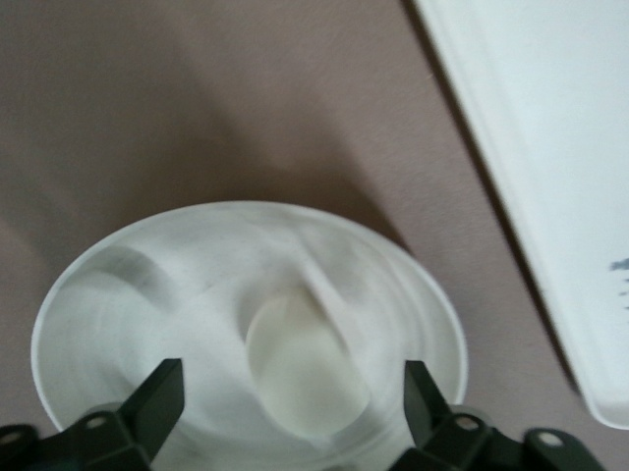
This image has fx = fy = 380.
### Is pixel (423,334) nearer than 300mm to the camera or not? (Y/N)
Y

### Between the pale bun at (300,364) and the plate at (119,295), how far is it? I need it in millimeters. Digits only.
87

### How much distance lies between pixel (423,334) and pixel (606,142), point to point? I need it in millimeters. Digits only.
113

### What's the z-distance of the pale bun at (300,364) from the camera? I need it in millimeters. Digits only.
172

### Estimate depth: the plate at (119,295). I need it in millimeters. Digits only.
170

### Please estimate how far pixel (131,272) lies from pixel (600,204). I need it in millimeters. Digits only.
207

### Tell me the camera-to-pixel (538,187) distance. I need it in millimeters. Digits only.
160

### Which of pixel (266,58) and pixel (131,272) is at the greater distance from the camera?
pixel (131,272)

